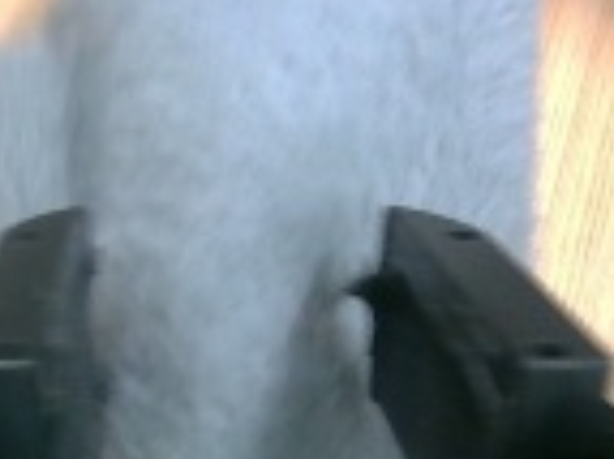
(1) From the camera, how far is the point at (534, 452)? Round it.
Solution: Approximately 3 in.
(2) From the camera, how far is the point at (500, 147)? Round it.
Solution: Approximately 6 in.
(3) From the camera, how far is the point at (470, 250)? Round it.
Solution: Approximately 4 in.
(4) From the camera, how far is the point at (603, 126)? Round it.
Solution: Approximately 10 in.
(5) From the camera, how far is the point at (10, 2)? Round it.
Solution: Approximately 8 in.
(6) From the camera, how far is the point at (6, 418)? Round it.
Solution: Approximately 3 in.
